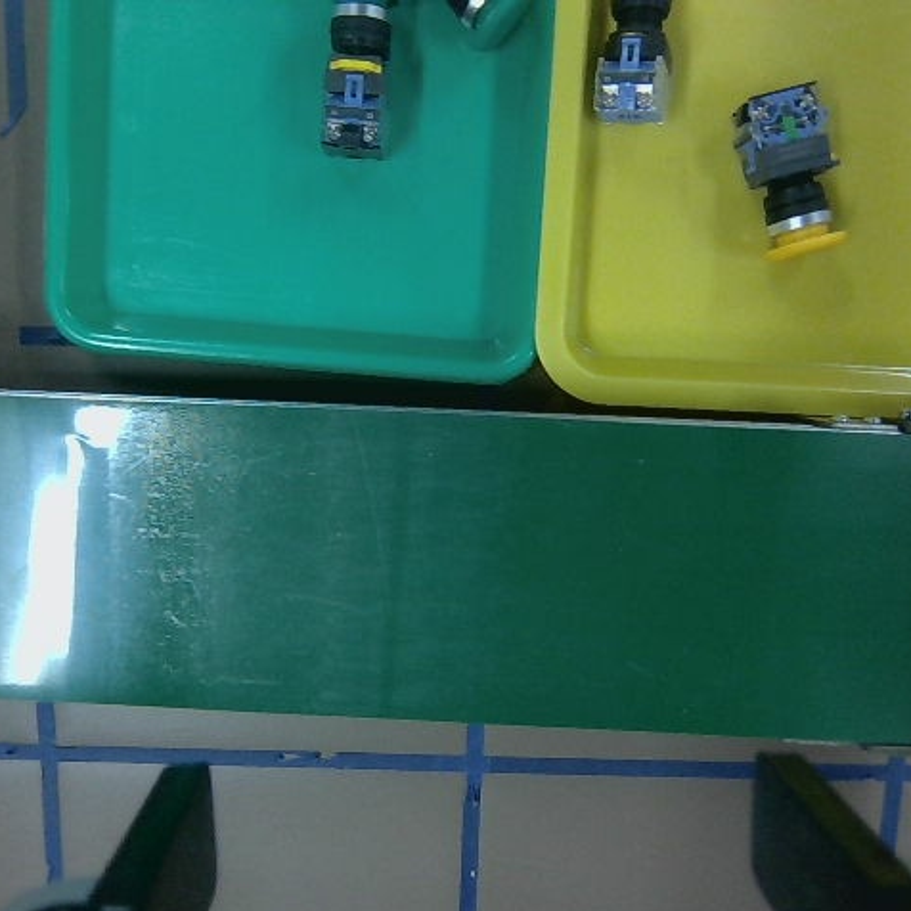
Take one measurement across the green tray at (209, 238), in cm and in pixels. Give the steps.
Real span ≈ 24.4 cm
Edges: (49, 180), (541, 193)
Apparent span = √((541 - 49)² + (193 - 180)²) = 492 px
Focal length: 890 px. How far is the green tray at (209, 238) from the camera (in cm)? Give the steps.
Depth = focal length × real span / apparent span = 890 × 24.4 / 492 = 44.1 cm
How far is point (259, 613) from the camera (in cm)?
41.9
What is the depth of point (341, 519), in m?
0.412
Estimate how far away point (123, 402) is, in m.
0.407
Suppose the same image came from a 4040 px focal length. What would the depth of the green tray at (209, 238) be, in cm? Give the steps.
Depth = focal length × real span / apparent span = 4040 × 24.4 / 492 = 200.4 cm
